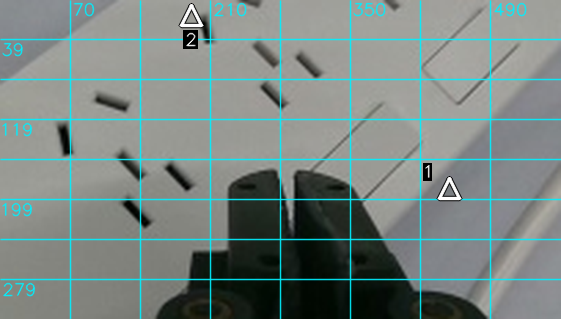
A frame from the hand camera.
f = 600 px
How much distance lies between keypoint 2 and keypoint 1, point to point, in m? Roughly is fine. around 0.09 meters
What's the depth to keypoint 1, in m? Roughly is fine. around 0.18 meters
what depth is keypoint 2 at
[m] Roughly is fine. around 0.15 meters
